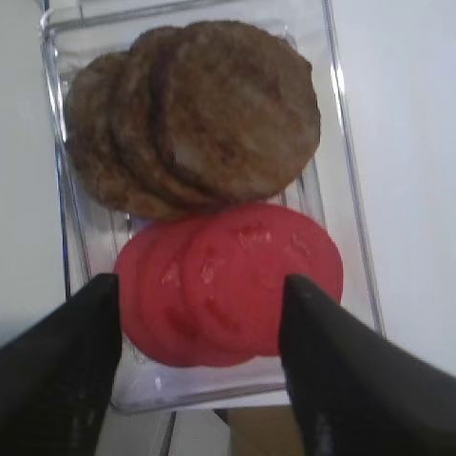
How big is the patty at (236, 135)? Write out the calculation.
True size ≈ 8.3 cm
Opposite edges: (235, 22), (238, 200)
Size in the image = √((238 − 235)² + (200 − 22)²) = 178 px
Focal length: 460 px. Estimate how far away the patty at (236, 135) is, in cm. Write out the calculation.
Depth = focal length × true size ÷ size in the image = 460 × 8.3 ÷ 178 = 21.4 cm
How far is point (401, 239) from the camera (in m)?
0.260
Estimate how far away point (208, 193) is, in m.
0.214
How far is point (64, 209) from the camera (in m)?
0.260
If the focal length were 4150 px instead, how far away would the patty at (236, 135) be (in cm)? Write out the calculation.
Depth = focal length × true size ÷ size in the image = 4150 × 8.3 ÷ 178 = 193.5 cm
